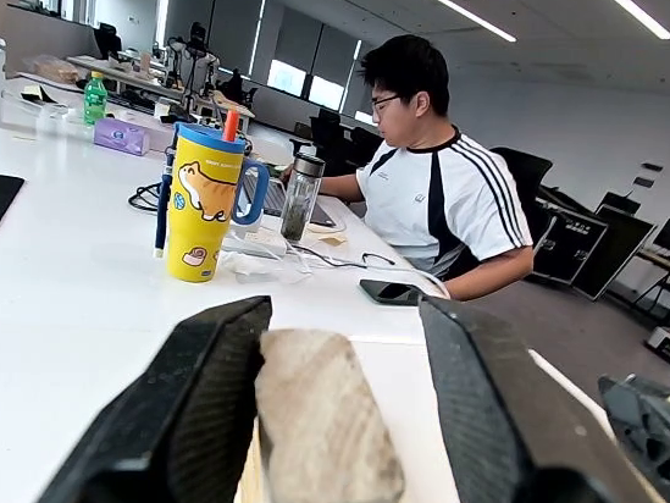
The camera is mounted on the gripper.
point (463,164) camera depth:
105.0 cm
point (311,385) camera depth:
7.6 cm
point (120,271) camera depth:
52.2 cm
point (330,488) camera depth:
6.4 cm
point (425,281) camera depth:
87.2 cm
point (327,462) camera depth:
6.5 cm
